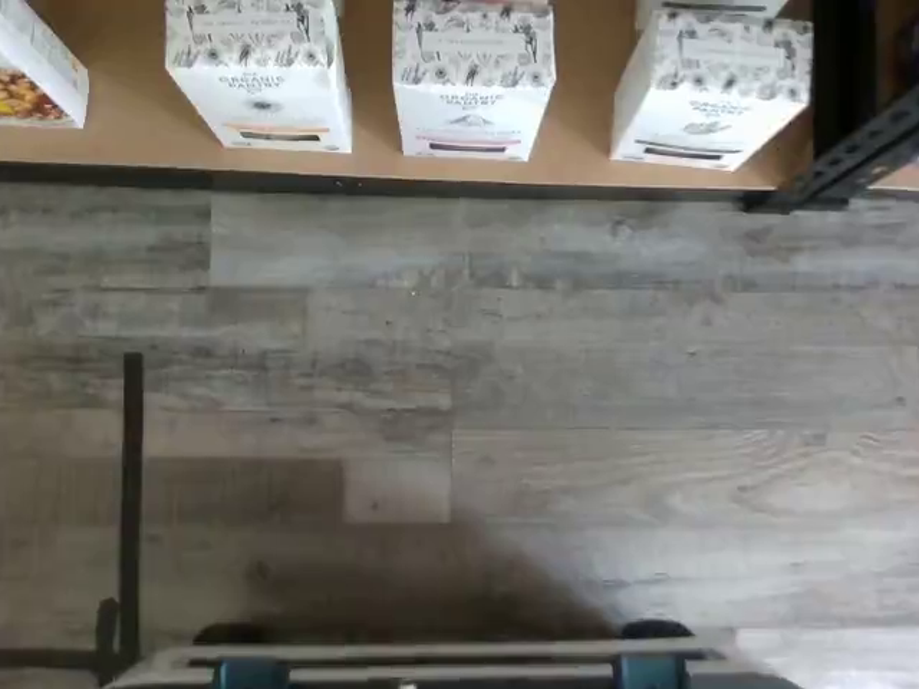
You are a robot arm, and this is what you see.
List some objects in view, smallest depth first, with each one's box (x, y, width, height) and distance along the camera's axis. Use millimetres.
1. white cardboard box: [393, 0, 163, 161], 651 mm
2. white cardboard box: [612, 11, 201, 160], 654 mm
3. white cardboard box: [167, 0, 185, 152], 655 mm
4. white cardboard box: [0, 0, 89, 128], 734 mm

